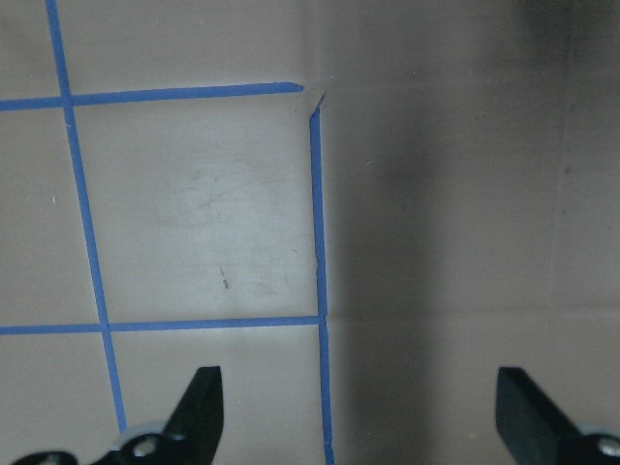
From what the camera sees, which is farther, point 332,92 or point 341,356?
point 341,356

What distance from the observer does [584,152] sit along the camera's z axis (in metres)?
0.44

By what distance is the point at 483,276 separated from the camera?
0.47 metres

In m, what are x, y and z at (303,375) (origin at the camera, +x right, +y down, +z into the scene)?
(-0.016, 0.160, 0.503)

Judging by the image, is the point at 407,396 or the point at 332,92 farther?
the point at 407,396

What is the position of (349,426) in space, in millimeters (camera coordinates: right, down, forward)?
(36, 223, 518)

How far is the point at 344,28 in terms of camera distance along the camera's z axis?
413 mm

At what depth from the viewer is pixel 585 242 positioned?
0.46m

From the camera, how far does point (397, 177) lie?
446mm

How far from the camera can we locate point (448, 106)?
42.8cm

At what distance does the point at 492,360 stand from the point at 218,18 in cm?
44.5

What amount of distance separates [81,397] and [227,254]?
0.809 ft

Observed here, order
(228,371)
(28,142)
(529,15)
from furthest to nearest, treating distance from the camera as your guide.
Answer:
1. (228,371)
2. (28,142)
3. (529,15)

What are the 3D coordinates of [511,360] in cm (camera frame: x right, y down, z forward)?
(21.1, 14.1, 49.3)

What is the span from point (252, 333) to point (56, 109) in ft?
0.97

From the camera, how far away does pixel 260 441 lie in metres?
0.53

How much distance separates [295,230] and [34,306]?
0.977ft

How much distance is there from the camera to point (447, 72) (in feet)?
1.38

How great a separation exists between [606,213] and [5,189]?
606mm

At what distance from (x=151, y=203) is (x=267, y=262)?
131 mm

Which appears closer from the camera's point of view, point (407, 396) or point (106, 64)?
point (106, 64)

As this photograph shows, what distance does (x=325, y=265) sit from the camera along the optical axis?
0.47 metres

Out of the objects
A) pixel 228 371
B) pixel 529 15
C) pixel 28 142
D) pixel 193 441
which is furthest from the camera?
pixel 228 371
